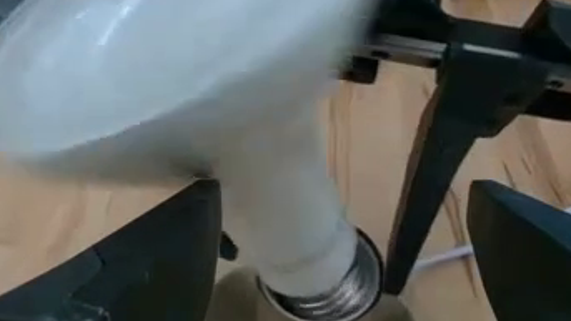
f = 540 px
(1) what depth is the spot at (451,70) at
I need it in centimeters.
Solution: About 16.2 centimeters from the camera.
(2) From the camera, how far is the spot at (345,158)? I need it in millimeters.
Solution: The camera is 309 millimeters from the spot at (345,158).
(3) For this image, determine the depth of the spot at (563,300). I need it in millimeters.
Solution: 76 millimeters or so.
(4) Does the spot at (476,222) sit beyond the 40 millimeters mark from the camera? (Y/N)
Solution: Y.
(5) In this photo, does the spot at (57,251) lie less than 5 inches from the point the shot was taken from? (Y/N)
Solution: N.
